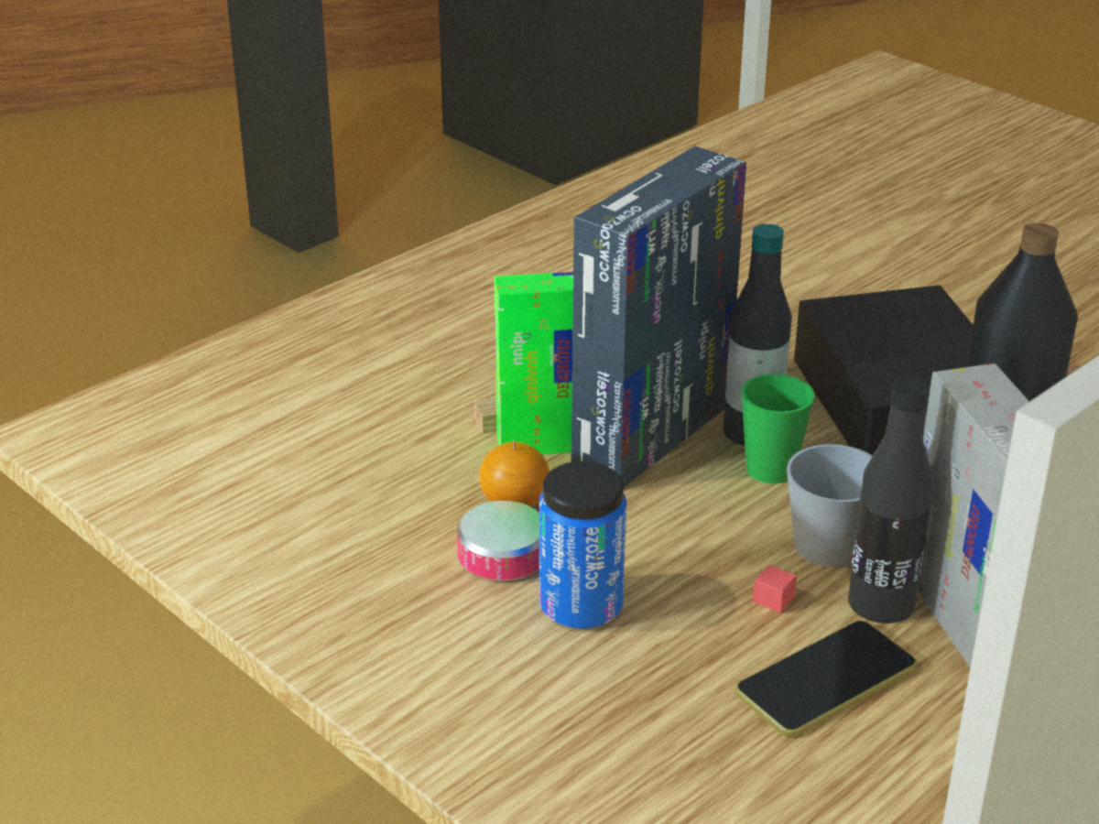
Measured end to end, the box at (654, 309) is approximately 0.3 meters.
At full length, the cup at (774, 424) measures close to 0.1 meters.
The estimated depth of the cup at (774, 424) from the camera is 1.7 meters.
The distance separating the phone at (825, 677) and the block at (774, 589) is roughly 0.1 meters.
